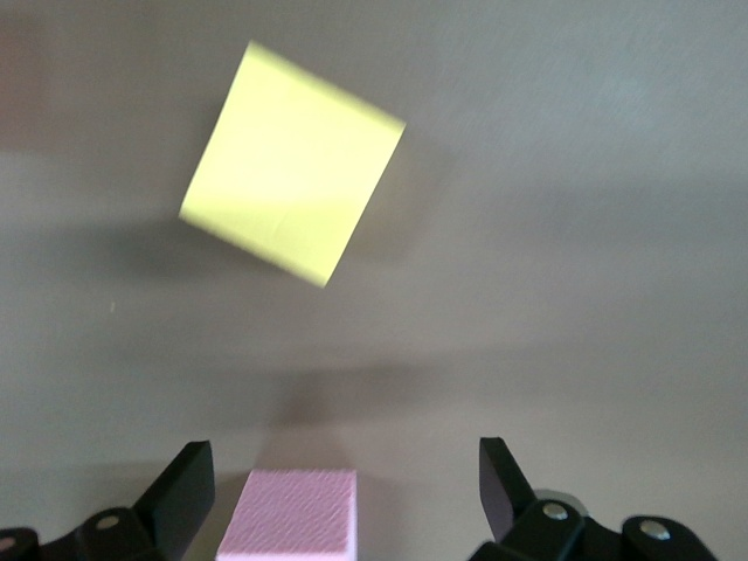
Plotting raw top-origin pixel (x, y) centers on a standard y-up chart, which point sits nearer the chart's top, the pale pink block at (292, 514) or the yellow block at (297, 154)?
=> the pale pink block
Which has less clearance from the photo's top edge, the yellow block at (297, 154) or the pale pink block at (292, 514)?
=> the yellow block
